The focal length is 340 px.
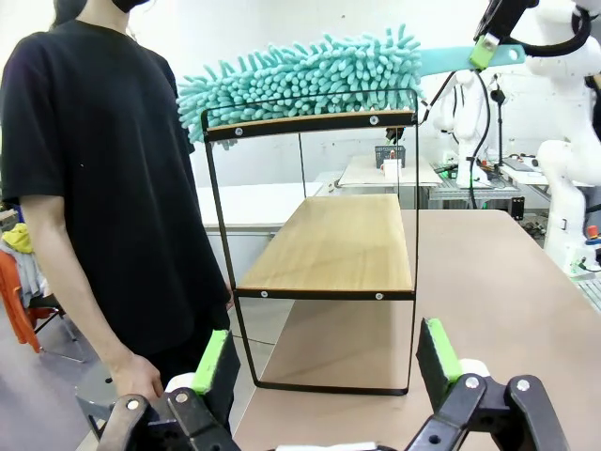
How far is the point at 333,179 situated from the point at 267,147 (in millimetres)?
1090

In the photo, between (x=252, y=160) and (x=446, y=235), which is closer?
(x=446, y=235)

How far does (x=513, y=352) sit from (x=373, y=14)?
3.464 metres

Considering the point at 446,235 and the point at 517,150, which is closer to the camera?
the point at 446,235

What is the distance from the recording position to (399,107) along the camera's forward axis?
30.8 cm

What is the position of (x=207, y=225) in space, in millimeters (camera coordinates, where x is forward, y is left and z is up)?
(1212, 374, 63)

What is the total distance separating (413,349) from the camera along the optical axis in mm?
484

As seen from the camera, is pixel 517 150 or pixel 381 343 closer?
pixel 381 343

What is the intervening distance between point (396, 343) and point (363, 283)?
194mm

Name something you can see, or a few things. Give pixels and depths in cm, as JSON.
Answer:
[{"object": "black shirt", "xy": [95, 188], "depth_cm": 43.4}]

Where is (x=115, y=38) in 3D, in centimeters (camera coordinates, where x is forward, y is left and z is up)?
(45.7, 34.2, 36.2)

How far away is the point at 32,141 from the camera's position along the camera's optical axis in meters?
0.332

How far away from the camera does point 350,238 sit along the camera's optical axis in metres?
0.487

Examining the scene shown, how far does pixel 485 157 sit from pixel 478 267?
2005 millimetres

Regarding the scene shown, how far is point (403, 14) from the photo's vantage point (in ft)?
9.173

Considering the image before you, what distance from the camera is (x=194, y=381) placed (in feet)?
0.336

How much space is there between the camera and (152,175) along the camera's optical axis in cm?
55.3

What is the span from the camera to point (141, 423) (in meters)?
0.081
